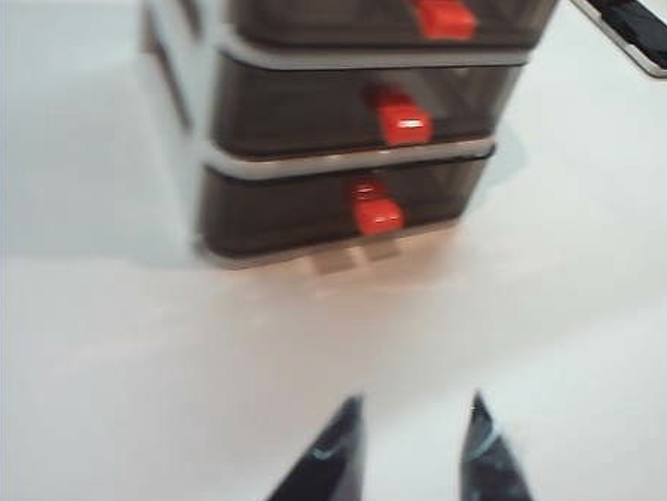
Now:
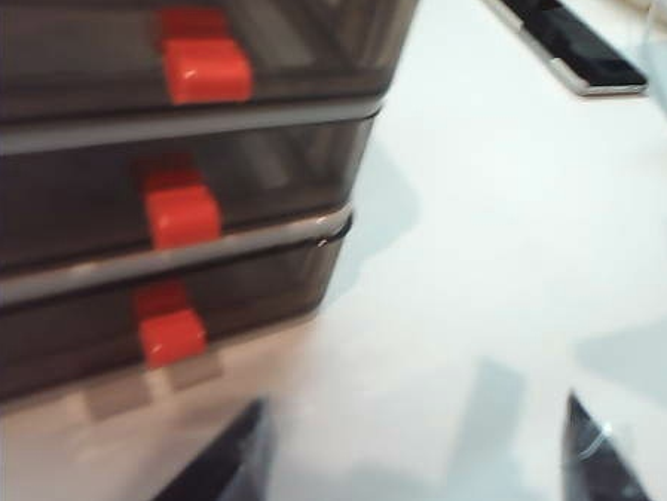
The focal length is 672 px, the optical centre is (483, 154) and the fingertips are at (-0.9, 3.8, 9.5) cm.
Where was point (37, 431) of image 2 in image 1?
[283, 277]
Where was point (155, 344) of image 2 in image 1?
[376, 217]
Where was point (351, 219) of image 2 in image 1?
[494, 147]
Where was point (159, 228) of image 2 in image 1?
[393, 130]
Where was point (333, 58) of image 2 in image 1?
[496, 21]
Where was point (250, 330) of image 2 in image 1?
[414, 227]
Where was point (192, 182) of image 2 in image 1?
[407, 102]
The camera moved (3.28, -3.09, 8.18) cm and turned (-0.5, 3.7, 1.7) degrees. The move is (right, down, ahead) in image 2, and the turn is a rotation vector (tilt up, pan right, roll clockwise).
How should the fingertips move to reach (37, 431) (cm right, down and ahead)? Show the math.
Same point in image 1: (283, 277)
Lens distortion: small
With the camera's turn undone = (283, 277) rotated by (0.5, -3.7, -1.7) degrees = (239, 280)
Parallax in x = 239 − 37 = 202 px
Pixels from centre = 239 − 483 = -244 px
Depth = (focal length × move right − pixels from centre × move ahead) / parallax = (672 × 3.28 − (-244) × 8.18) / 202 = (2204.16 − (-1995.92)) / 202 = 4200.08 / 202 = 20.8 cm
Right of the camera = (x − centre x) × depth / focal length = (37 − 483) × 20.8 / 672 = -13.8 cm
Down from the camera = (y − centre y) × depth / focal length = (431 − 154) × 20.8 / 672 = 8.6 cm
From the fingertips = (right, down, depth) − fingertips = (-13.8, 8.6, 20.8) − (-0.9, 3.8, 9.5) = (-12.9, 4.8, 11.3) cm
Between the fingers? no
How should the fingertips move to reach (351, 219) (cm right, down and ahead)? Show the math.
Same point in image 1: (494, 147)
Lens distortion: small
With the camera's turn undone = (494, 147) rotated by (0.5, -3.7, -1.7) degrees = (450, 141)
Parallax in x = 450 − 351 = 99 px
Pixels from centre = 450 − 483 = -33 px
Depth = (focal length × move right − pixels from centre × move ahead) / parallax = (672 × 3.28 − (-33) × 8.18) / 99 = (2204.16 − (-269.94)) / 99 = 2474.1 / 99 = 25.0 cm
Right of the camera = (x − centre x) × depth / focal length = (351 − 483) × 25.0 / 672 = -4.9 cm
Down from the camera = (y − centre y) × depth / focal length = (219 − 154) × 25.0 / 672 = 2.4 cm
From the fingertips = (right, down, depth) − fingertips = (-4.9, 2.4, 25.0) − (-0.9, 3.8, 9.5) = (-4.0, -1.4, 15.5) cm
Between the fingers? no
